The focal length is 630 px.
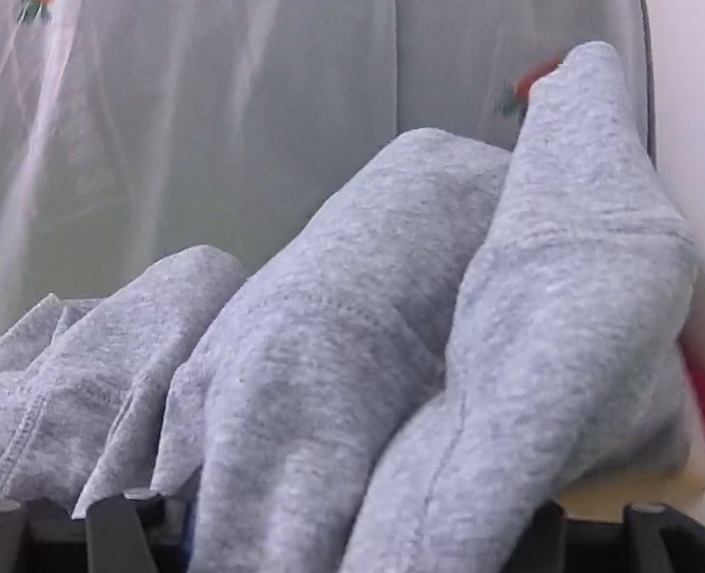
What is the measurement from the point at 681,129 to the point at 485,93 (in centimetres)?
13.0

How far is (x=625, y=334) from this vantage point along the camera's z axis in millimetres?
79

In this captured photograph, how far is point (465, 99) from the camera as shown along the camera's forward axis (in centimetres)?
39.8

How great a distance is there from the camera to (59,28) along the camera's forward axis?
347 millimetres

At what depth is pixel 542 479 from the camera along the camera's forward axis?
7.3 cm

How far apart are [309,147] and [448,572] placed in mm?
365

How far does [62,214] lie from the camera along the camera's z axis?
40.6 centimetres

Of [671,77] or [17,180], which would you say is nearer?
[671,77]

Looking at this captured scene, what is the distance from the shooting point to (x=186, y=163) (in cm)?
40.0

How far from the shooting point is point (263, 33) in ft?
1.175

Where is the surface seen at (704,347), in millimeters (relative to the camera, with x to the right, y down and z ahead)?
(242, 40, 381)

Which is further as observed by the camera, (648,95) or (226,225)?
(226,225)

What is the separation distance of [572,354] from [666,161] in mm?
353

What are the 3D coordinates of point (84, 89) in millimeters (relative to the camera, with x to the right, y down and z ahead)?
(-170, -128, 363)

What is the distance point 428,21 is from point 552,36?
0.082m

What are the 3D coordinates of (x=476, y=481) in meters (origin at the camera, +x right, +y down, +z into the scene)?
(0.015, 0.024, 0.074)

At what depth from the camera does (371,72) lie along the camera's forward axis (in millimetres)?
381

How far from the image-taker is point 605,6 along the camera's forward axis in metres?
0.346

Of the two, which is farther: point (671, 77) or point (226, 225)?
point (226, 225)

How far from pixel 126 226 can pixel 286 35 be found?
171 millimetres

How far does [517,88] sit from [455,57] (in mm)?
48
